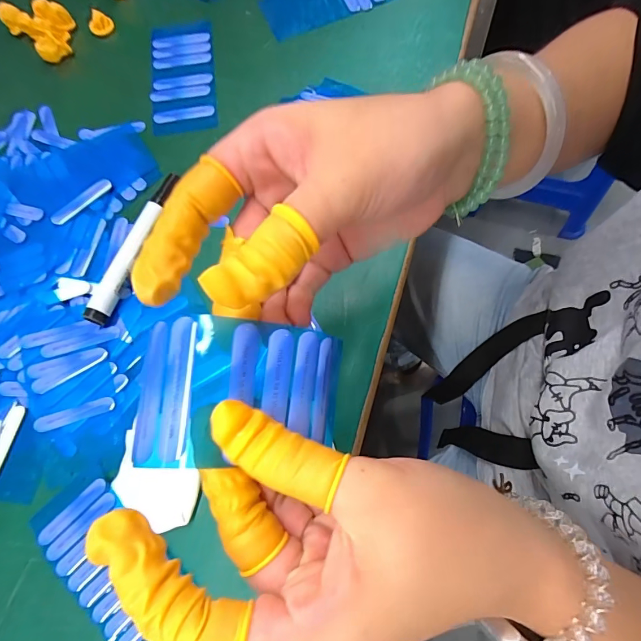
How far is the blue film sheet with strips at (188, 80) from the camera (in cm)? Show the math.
Edge pixels: (178, 27), (186, 132)
True size ≈ 9.1 cm
Size in the image = √((186 − 178)² + (132 − 27)²) = 105 px
Focal length ≈ 380 px
Depth = focal length × true size / size in the image = 380 × 9.1 / 105 = 32.9 cm
